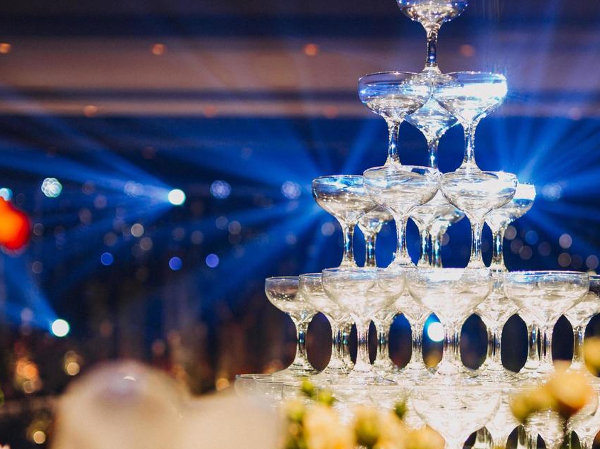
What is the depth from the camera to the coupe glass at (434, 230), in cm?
141.4
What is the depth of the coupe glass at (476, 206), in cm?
123.1
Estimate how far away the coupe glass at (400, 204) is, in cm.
124.3
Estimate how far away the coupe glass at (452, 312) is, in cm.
113.4
